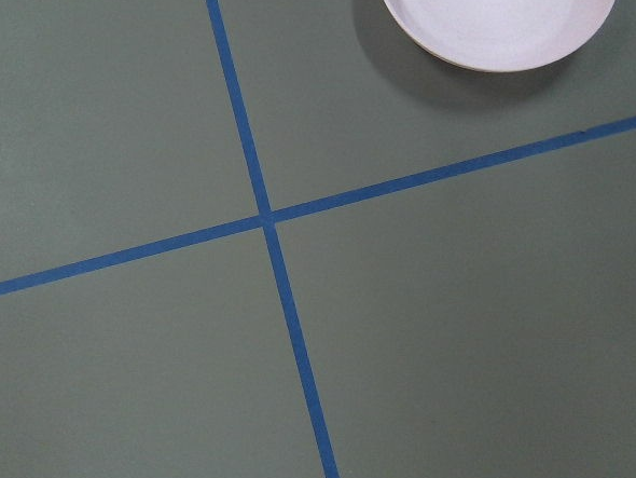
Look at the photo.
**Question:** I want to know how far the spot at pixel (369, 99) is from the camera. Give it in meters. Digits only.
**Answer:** 0.41

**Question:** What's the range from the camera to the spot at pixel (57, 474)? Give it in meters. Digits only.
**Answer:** 0.38

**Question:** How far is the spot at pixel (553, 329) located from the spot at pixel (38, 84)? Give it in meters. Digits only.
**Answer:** 0.46

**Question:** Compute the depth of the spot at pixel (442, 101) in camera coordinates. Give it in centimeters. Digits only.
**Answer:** 41

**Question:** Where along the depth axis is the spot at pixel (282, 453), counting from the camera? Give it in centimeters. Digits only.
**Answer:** 38

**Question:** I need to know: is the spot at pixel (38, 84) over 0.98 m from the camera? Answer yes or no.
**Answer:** No

